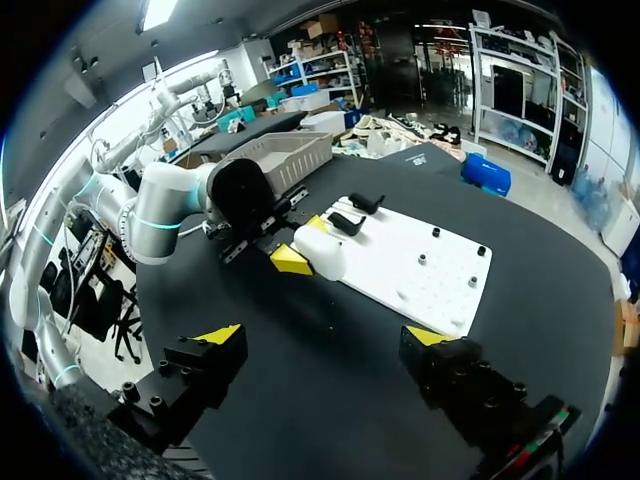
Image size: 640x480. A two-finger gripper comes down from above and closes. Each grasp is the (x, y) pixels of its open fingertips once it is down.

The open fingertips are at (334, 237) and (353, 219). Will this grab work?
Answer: Yes

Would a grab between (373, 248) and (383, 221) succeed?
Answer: No

